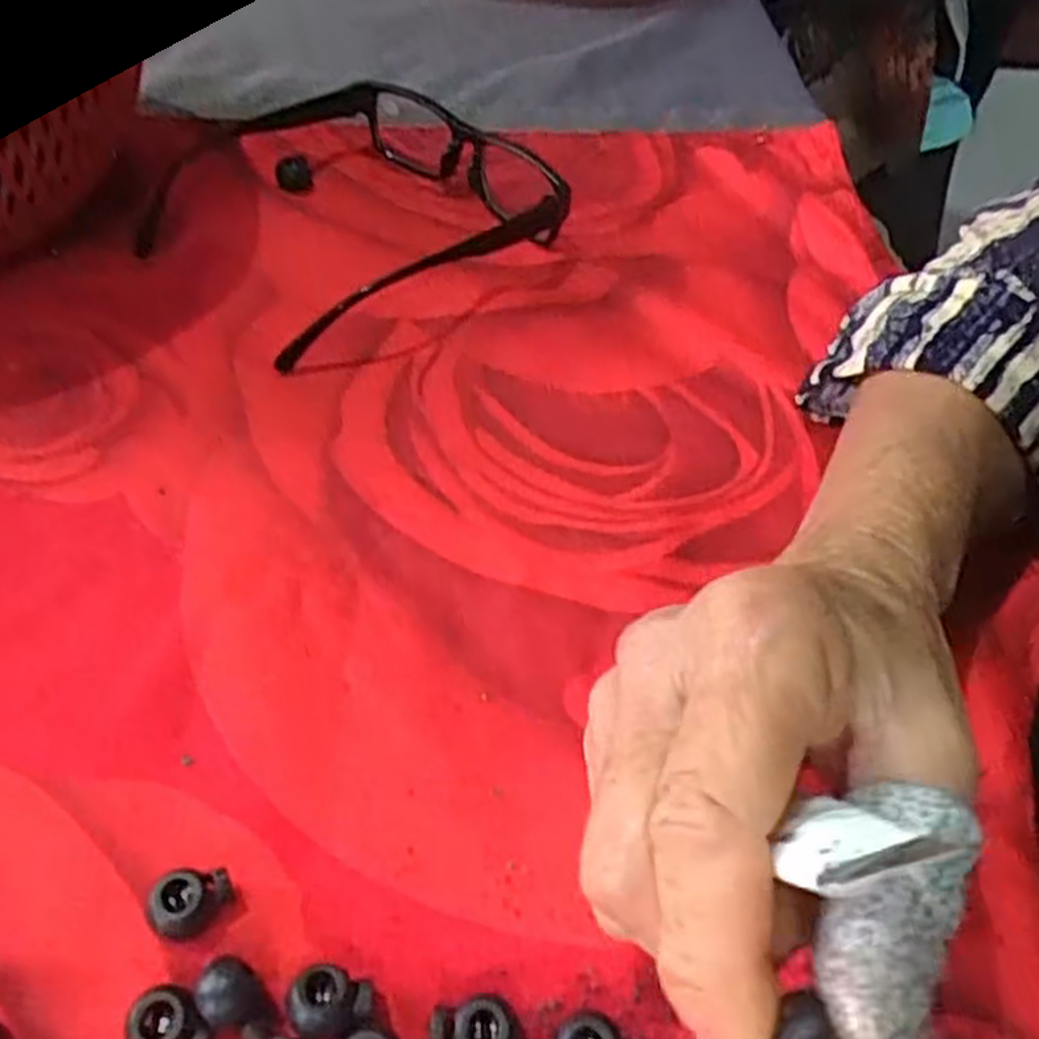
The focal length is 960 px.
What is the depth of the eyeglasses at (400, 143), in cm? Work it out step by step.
Endpoints: (134, 252), (568, 187)
Physical size ~ 19.2 cm
Size in the image = sqrt((568 - 134)**2 + (252 - 187)**2) = 439 px
Distance from the camera = focal length * physical size / size in the image = 960 * 19.2 / 439 = 42.0 cm
